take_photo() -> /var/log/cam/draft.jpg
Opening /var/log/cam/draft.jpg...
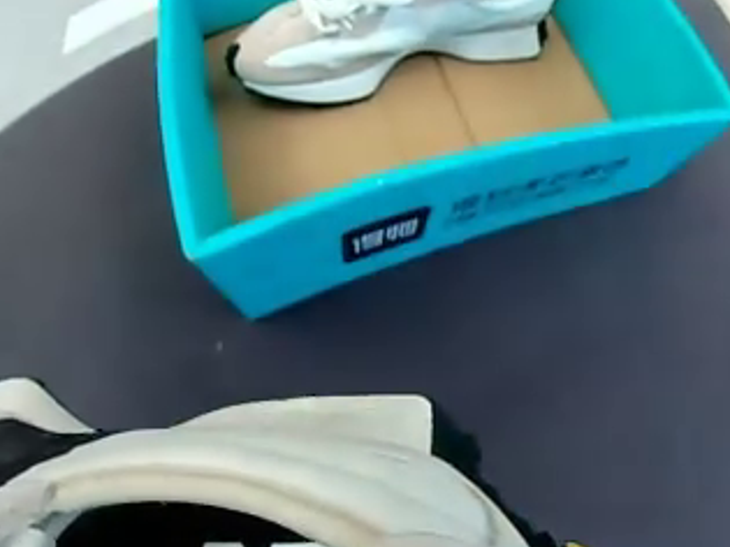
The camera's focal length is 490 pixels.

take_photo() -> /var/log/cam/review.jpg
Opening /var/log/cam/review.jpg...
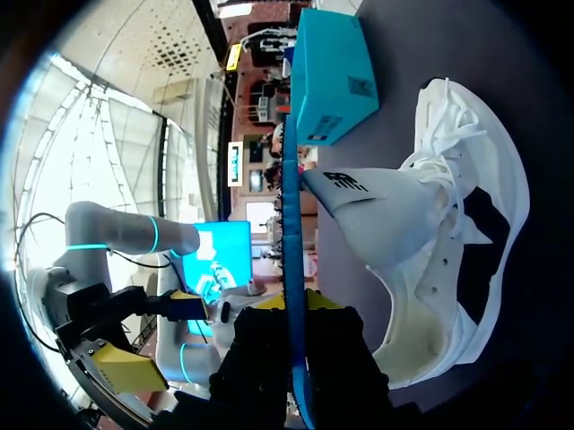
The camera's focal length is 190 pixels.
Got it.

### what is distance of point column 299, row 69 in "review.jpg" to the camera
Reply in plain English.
That's 20.4 inches.

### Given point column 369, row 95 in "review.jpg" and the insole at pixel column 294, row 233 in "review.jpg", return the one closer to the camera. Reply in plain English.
The insole at pixel column 294, row 233 in "review.jpg", by the look of it.

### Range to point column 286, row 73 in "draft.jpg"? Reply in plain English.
I'd say 14.2 inches.

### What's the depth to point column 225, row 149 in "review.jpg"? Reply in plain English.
About 236.5 inches from the camera.

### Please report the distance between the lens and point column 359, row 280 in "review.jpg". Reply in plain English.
Roughly 17.1 inches.

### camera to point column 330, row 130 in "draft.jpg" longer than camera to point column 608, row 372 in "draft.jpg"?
yes

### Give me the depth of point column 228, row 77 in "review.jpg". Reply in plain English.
About 203.5 inches.

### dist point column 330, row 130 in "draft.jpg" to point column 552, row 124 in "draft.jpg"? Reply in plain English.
Roughly 7.7 inches in a straight line.

